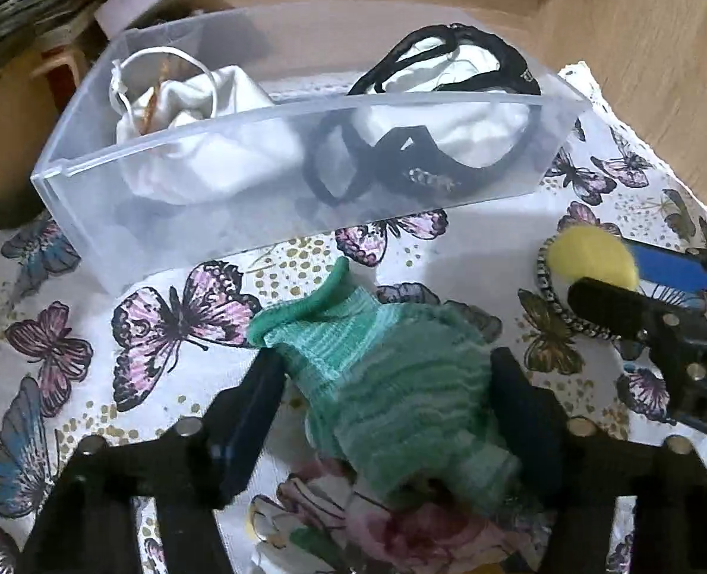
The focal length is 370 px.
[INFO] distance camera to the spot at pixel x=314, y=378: 4.2 inches
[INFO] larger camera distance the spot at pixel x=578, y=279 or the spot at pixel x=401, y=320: the spot at pixel x=578, y=279
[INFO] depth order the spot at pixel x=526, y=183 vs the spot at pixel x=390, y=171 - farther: the spot at pixel x=526, y=183
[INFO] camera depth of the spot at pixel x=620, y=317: 4.5 inches
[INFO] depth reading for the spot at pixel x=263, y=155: 4.8 inches
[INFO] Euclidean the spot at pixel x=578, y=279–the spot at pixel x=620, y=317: 1.1 inches
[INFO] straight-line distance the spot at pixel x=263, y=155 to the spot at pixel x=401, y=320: 3.0 inches
